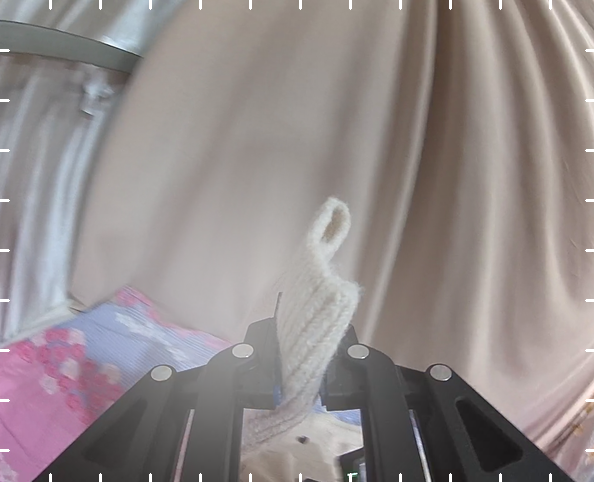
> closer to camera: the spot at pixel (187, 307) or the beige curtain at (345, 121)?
the beige curtain at (345, 121)
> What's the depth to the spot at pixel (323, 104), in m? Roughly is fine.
0.34m
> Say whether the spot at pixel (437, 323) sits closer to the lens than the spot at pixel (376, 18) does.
no
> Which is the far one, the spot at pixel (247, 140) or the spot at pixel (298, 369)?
the spot at pixel (247, 140)
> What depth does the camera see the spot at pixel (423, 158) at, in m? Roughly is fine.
0.36m
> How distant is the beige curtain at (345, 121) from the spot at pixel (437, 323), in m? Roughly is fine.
0.36m
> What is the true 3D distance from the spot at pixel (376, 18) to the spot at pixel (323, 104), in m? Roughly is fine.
0.18m
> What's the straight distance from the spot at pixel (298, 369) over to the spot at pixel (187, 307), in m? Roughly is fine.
0.51m
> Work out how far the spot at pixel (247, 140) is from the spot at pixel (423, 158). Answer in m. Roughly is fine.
0.26m
